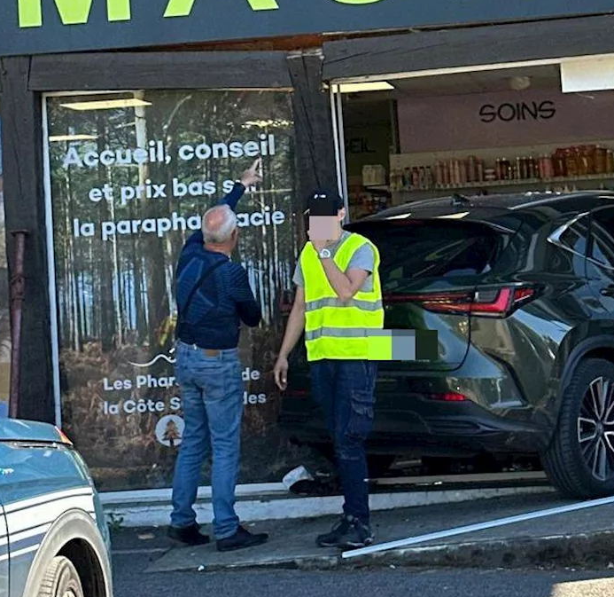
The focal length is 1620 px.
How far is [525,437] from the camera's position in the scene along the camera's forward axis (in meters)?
9.54

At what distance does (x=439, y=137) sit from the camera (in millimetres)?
14602

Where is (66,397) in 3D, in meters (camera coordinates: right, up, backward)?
(-1.67, -0.69, -11.41)

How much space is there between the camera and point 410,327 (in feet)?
31.8

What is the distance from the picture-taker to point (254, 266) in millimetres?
11370

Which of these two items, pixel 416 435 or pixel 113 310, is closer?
pixel 416 435

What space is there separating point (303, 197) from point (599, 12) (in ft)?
7.76

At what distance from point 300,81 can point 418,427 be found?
284 cm

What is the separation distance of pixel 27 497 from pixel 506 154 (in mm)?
10312

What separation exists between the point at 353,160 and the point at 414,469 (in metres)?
3.94

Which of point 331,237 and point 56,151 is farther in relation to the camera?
point 56,151

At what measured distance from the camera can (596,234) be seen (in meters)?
10.5

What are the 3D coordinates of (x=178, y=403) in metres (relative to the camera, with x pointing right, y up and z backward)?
(-0.89, -0.72, -11.31)

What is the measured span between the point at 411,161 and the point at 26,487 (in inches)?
398

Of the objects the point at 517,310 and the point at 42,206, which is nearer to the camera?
the point at 517,310

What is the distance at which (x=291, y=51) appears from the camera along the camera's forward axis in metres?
11.2

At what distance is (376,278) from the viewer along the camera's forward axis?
9.17 m

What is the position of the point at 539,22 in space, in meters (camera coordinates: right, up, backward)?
(1.57, 1.87, -10.95)

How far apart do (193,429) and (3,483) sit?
5012 millimetres

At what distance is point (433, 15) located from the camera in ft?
36.0

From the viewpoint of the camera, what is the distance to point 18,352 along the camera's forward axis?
11.3 m
